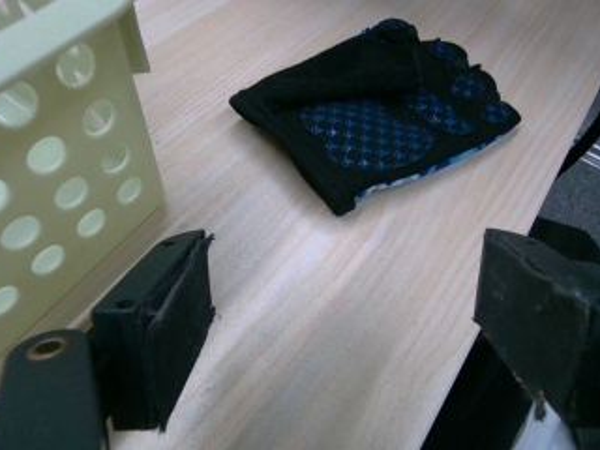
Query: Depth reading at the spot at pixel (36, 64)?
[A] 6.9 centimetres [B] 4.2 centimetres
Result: A
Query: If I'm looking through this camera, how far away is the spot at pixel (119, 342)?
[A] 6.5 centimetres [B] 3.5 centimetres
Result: A
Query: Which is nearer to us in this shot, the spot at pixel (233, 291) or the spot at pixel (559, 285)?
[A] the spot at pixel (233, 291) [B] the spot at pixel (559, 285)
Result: B
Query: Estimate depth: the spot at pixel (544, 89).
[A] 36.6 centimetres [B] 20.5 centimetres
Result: B
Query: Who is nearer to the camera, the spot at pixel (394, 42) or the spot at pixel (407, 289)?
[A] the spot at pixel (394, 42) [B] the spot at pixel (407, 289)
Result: B
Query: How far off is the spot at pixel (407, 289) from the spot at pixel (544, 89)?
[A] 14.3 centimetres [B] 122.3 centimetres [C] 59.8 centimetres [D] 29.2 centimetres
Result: A
